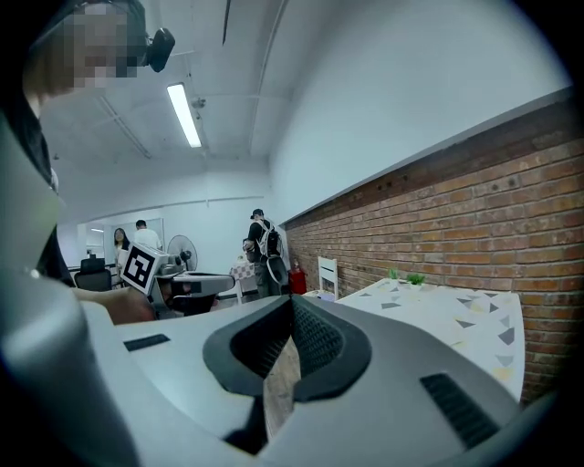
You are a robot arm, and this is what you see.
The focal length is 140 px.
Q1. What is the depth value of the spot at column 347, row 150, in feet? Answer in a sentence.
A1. That's 2.9 feet.

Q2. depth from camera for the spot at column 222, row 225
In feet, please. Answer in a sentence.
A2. That's 9.2 feet.

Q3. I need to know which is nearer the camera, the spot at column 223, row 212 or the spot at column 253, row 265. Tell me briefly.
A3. Looks like the spot at column 253, row 265.

